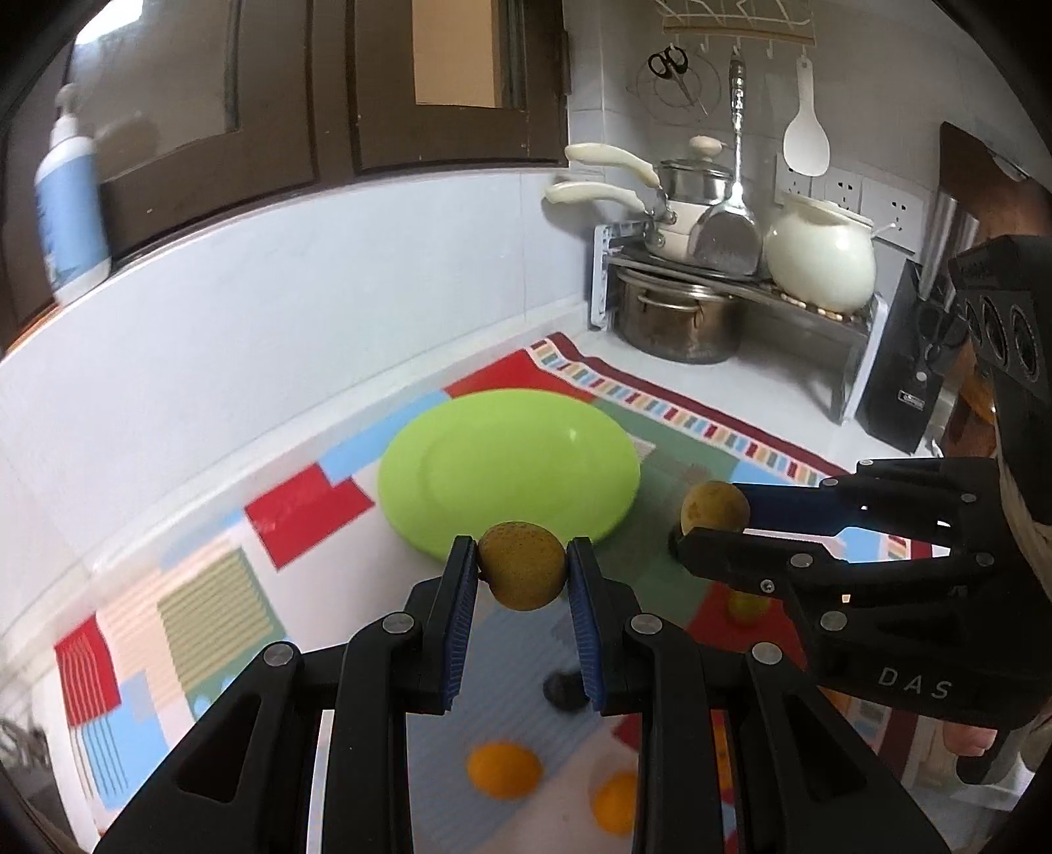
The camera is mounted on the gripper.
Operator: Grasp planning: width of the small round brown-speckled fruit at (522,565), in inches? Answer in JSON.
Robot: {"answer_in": 0.9}
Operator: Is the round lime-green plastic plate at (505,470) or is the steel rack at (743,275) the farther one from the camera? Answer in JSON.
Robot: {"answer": "steel rack"}
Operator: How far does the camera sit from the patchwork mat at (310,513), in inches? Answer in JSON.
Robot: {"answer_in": 12.2}
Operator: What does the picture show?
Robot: Two black grippers each hold a small round brownish-yellow object over a colourful mat with a green plate on a kitchen counter.
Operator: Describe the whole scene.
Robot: A kitchen counter is covered with a colourful patchwork-patterned mat, with a green plate and several small round orange and dark objects on it. Two black grippers reach in, each holding a small round brownish-yellow object. Behind them are pots on a rack, hanging utensils, a white wall and a brown-framed window.
